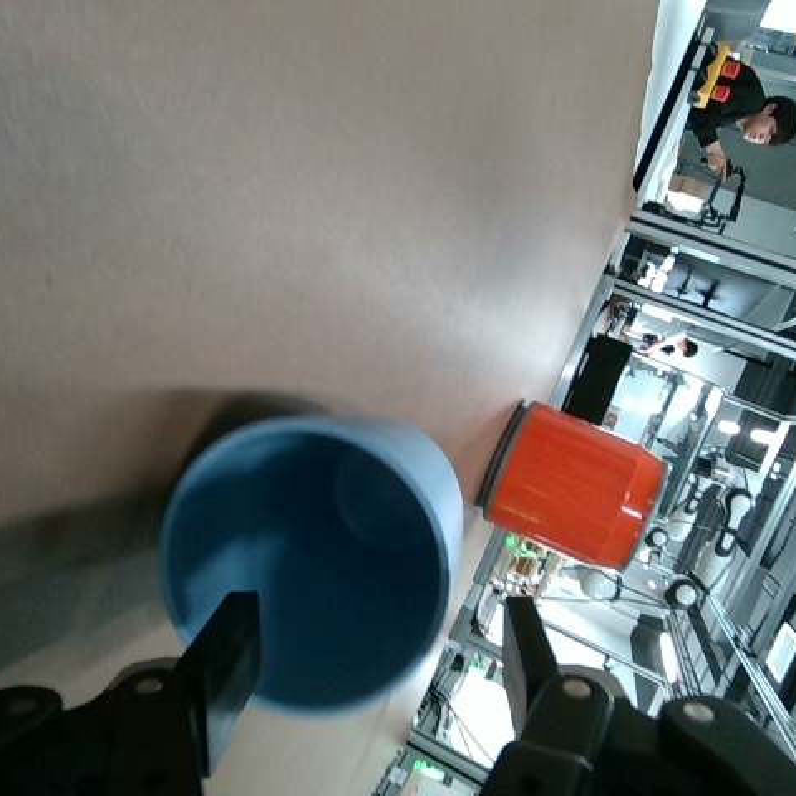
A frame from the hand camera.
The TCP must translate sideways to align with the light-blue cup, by 1 inch left.
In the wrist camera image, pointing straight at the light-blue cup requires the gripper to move up.
